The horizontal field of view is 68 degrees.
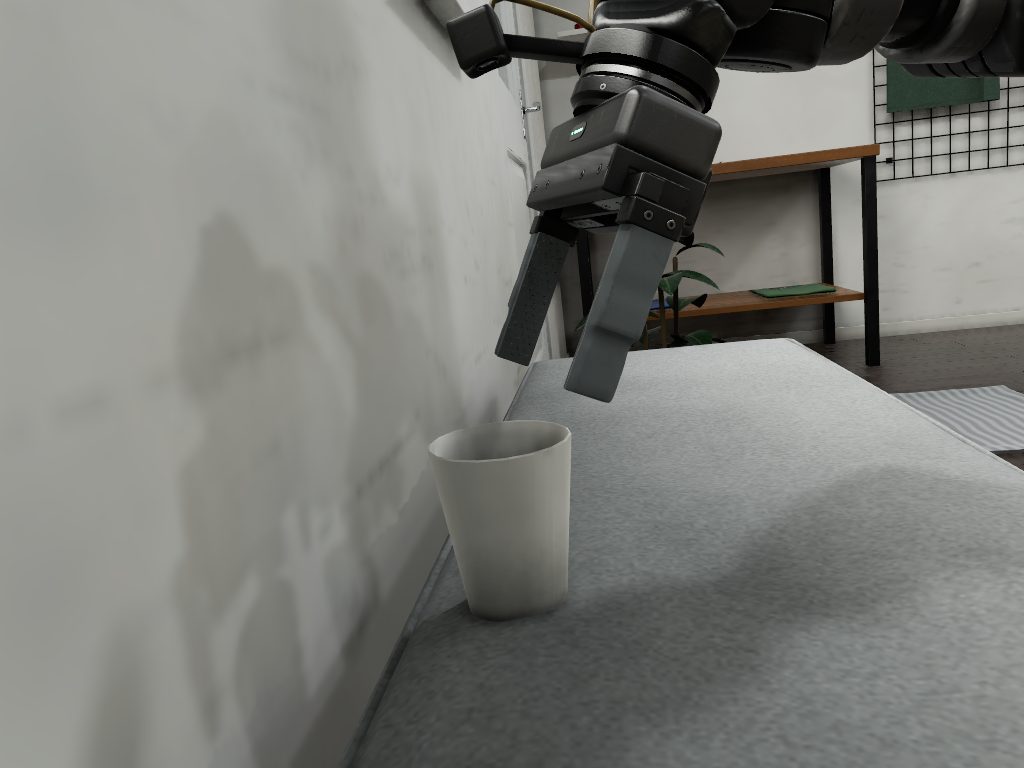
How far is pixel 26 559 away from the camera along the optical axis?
24.2 centimetres

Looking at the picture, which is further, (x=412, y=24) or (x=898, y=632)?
(x=412, y=24)

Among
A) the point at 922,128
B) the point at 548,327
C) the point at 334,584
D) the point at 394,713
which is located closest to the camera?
the point at 394,713

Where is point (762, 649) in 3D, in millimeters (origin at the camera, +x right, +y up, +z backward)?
(112, -119, -339)

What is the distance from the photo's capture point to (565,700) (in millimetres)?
308

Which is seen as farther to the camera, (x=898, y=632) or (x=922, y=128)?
(x=922, y=128)

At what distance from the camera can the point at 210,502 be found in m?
0.353

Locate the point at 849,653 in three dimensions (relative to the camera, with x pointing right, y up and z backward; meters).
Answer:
(0.148, -0.118, -0.331)

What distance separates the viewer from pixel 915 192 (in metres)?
3.245

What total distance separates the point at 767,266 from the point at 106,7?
11.000 ft

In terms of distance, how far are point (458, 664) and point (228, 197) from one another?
26.3cm

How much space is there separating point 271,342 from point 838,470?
395 mm

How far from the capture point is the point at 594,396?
320 millimetres

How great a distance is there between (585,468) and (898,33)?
14.56 inches

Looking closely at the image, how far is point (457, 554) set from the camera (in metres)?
0.384

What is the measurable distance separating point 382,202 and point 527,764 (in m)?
0.526

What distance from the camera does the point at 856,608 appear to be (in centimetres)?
36.8

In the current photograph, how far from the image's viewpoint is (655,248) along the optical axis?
313 millimetres

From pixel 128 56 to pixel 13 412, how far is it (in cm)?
16.8

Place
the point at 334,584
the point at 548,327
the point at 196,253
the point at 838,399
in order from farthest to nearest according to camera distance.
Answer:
the point at 548,327
the point at 838,399
the point at 334,584
the point at 196,253

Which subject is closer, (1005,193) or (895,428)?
(895,428)

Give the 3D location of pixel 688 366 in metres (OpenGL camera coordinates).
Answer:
(0.230, 0.023, -0.982)

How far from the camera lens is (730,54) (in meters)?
0.408
